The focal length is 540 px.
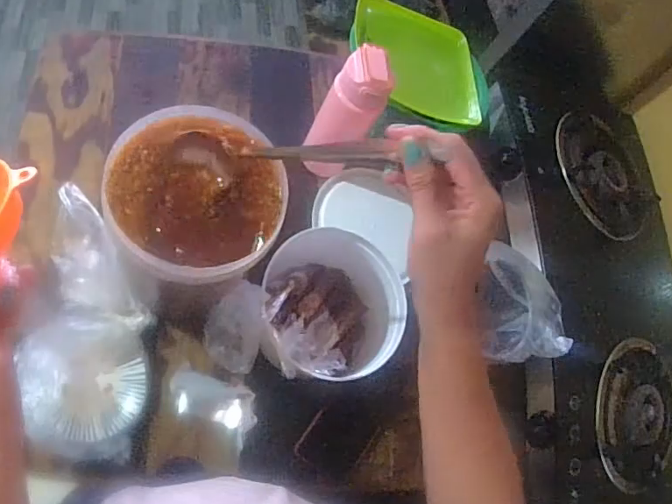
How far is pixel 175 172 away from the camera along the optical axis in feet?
1.518

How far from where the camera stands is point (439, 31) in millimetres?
772

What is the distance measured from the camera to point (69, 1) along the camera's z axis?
151.9 cm

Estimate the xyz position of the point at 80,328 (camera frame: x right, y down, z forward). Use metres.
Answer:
(-0.266, 0.081, 0.517)

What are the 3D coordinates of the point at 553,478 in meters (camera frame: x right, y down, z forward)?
(0.319, 0.291, 0.653)

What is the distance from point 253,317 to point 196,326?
0.317 feet

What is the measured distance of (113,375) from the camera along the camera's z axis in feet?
1.849

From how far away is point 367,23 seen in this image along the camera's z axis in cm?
73.5

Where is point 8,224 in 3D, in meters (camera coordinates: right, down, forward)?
(-0.169, -0.017, 0.245)

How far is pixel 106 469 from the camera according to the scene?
1.717 ft

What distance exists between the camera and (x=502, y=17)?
91.5 centimetres

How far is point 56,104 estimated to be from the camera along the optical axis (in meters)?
0.665

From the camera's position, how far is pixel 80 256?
55.3cm

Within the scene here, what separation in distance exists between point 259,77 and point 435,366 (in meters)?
0.578

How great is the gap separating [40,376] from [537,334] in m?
0.581

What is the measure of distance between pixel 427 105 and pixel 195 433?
516 mm
